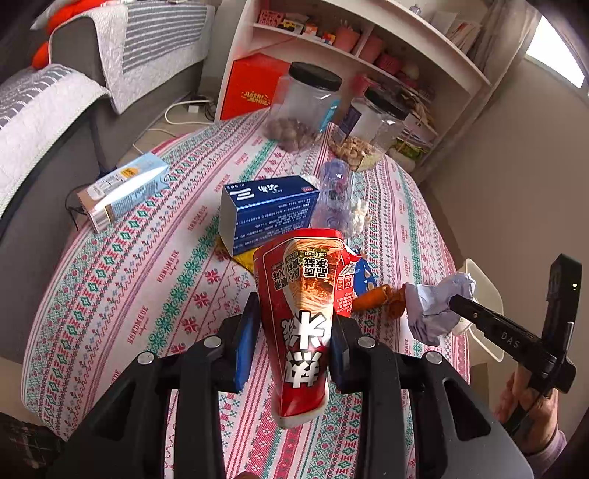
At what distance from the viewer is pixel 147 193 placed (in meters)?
0.235

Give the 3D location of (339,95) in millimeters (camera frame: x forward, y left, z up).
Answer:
(337, -89, 265)

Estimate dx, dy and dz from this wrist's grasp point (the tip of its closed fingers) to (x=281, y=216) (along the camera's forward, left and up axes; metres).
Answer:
(0.107, 0.008, 0.063)

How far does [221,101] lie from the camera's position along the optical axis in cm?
77.5

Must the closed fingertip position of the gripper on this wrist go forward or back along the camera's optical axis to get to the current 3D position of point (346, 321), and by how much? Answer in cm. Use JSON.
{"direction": "back", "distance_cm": 3.5}

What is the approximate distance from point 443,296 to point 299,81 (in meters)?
0.361

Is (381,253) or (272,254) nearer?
(272,254)

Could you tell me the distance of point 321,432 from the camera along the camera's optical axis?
17.3cm

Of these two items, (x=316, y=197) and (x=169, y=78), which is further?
(x=169, y=78)

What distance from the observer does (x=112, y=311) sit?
0.166 m

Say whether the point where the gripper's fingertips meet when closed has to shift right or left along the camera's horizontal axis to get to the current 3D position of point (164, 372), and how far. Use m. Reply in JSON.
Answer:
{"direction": "left", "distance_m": 0.044}

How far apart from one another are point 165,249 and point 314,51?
1200mm

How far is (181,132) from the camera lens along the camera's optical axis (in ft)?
2.409

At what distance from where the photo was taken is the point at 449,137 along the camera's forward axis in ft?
2.527

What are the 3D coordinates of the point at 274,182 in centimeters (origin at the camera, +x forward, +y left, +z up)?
(24.0, 1.7, 6.6)

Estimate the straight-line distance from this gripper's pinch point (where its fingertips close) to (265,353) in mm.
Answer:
103

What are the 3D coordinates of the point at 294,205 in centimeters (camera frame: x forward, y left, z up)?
(24.1, -0.5, 4.1)

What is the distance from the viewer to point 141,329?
17.1cm

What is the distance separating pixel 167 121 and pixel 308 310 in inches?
38.18

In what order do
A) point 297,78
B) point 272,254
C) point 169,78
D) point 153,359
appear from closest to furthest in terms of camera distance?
1. point 153,359
2. point 272,254
3. point 297,78
4. point 169,78

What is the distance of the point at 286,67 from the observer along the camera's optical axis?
777 mm

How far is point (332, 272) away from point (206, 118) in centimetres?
100.0

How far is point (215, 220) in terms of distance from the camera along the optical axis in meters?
0.267

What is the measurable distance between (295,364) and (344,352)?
0.069ft

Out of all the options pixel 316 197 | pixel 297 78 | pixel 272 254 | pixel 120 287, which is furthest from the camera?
pixel 297 78

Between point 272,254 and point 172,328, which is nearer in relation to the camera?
point 272,254
